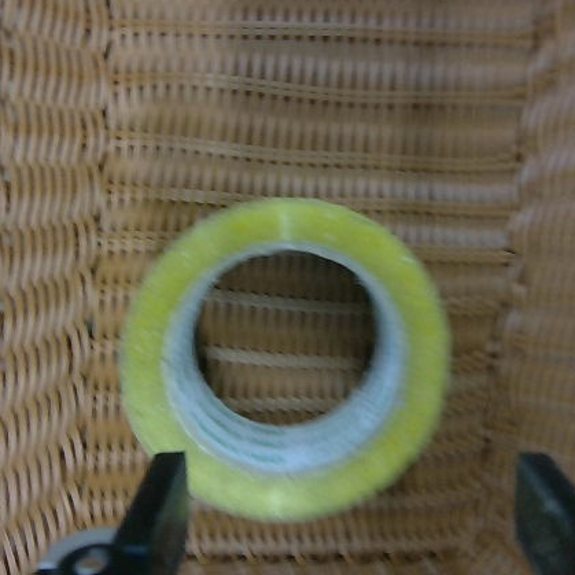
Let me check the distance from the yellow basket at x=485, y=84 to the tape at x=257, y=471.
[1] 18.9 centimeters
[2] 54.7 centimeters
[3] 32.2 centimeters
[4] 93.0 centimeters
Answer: 1
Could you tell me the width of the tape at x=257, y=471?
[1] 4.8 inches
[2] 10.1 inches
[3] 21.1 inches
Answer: 1
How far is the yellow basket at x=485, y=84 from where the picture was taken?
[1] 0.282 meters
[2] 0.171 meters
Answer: 1
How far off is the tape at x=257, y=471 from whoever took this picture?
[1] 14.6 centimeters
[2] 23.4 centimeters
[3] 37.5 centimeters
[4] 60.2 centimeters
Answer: 2
